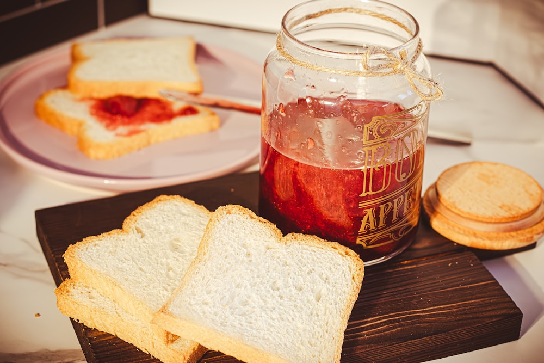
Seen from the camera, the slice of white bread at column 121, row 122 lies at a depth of 62.9 centimeters.
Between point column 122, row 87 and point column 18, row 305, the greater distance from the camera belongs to point column 122, row 87.
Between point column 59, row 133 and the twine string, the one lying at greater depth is point column 59, row 133.
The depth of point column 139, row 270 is 48.5 centimeters.
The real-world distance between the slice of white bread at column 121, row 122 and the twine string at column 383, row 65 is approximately 22.8 centimeters.
